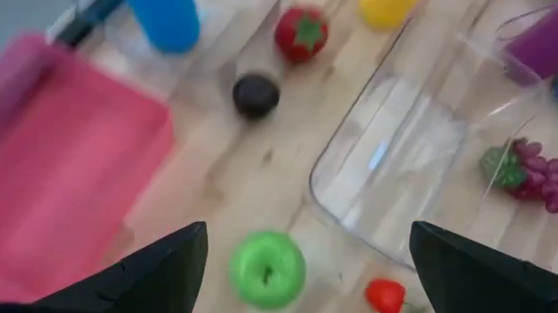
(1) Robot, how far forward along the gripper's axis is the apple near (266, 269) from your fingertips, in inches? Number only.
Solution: 6.7
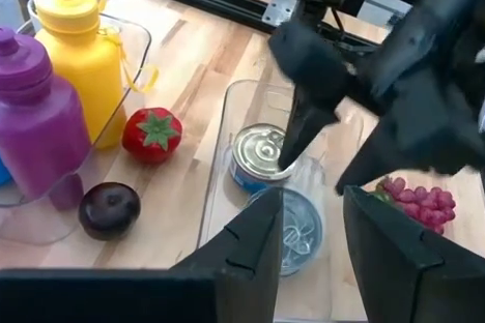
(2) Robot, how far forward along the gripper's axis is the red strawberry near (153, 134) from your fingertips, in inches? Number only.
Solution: 10.3
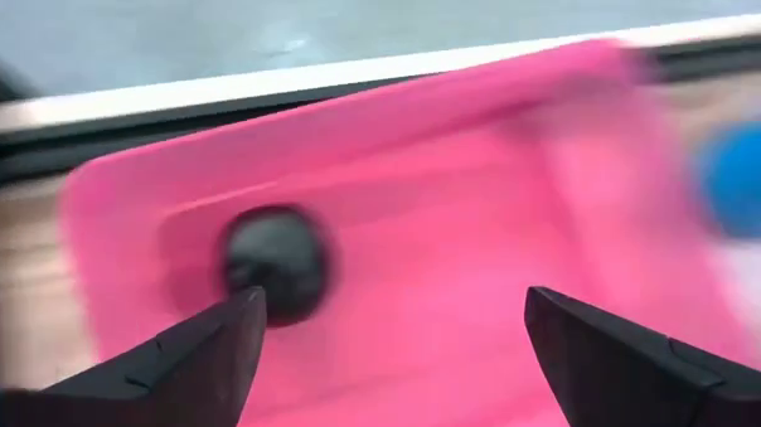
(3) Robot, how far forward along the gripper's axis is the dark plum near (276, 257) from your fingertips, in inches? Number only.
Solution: 2.1
